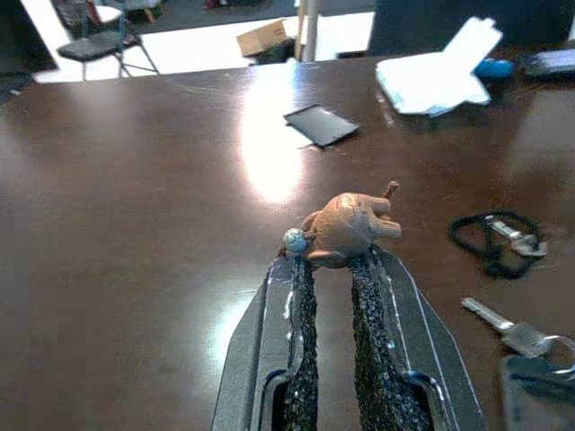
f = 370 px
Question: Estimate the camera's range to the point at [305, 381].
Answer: 2.7 in

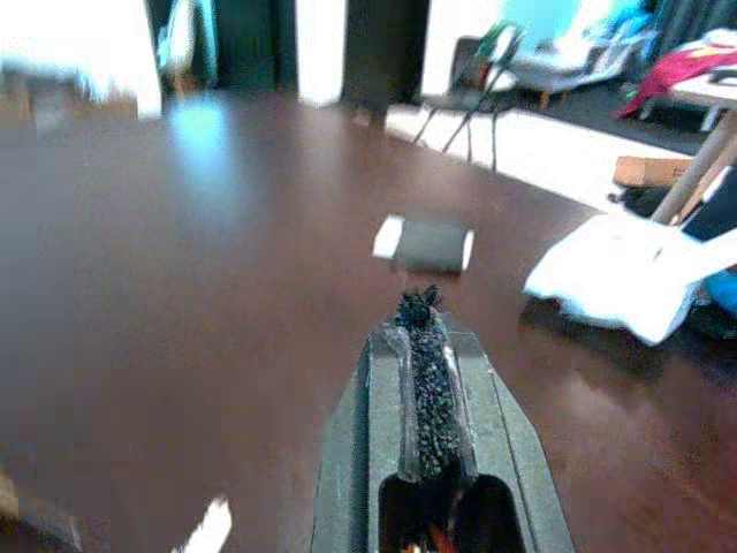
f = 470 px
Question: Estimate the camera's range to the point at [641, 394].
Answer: 12.2 in

